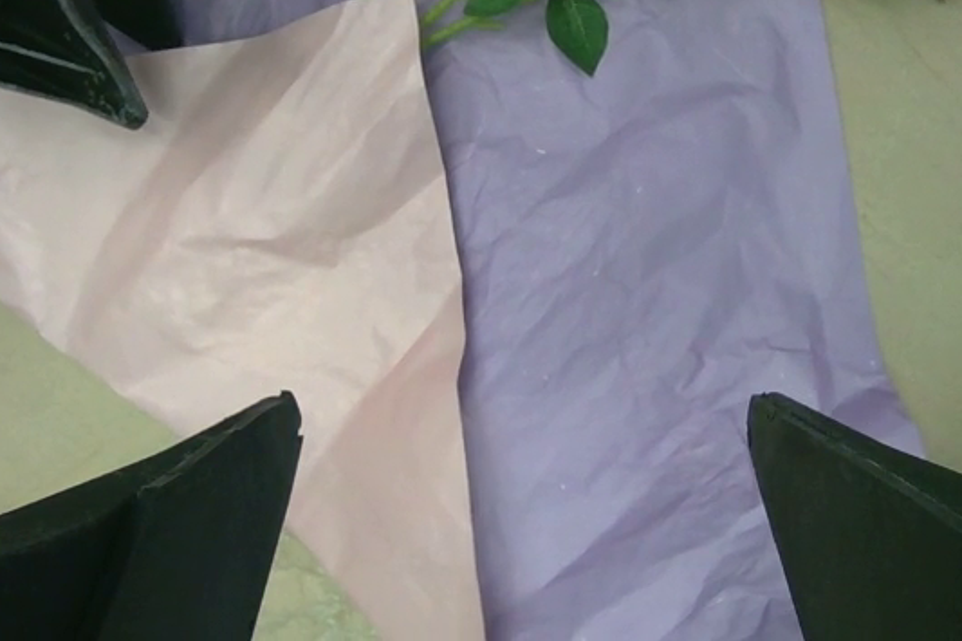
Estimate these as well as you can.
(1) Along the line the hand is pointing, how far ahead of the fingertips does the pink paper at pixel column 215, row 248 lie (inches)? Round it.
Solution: Approx. 8 inches.
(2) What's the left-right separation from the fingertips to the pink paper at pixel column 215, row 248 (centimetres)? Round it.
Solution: About 15 centimetres left, I think.
